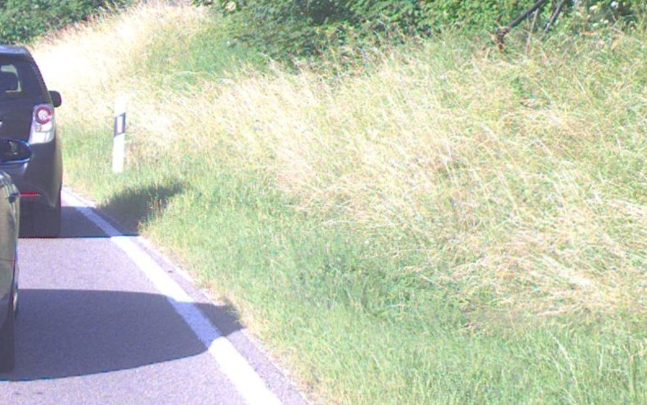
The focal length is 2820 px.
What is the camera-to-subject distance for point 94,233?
24.0 metres

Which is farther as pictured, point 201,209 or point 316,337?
point 201,209

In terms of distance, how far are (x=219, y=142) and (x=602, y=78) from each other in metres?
9.08

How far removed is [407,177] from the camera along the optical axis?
73.6ft

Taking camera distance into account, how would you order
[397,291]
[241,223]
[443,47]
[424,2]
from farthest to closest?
[424,2], [443,47], [241,223], [397,291]

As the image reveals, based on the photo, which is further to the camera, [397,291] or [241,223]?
[241,223]

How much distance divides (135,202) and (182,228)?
13.9ft

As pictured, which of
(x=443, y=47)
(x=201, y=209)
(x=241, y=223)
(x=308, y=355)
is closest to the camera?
(x=308, y=355)

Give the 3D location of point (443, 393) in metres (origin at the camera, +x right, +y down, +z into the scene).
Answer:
(0.49, 0.78, 11.75)

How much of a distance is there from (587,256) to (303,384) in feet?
12.1

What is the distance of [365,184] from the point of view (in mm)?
23552

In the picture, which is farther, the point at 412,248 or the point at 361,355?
the point at 412,248

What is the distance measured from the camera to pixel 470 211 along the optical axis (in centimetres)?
1923

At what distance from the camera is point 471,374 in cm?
1242

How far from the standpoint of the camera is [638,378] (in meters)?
11.2

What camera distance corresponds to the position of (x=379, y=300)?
53.8ft

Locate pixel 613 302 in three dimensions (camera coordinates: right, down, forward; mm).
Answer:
(1383, 471, 13602)

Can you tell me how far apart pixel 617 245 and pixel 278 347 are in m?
1.87

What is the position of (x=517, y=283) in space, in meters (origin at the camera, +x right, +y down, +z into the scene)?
(1.10, 0.46, 16.17)

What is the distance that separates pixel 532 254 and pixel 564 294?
0.89 meters

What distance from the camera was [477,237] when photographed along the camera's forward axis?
1812cm

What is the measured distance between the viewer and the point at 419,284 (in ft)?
56.7

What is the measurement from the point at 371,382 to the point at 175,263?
8.47 m
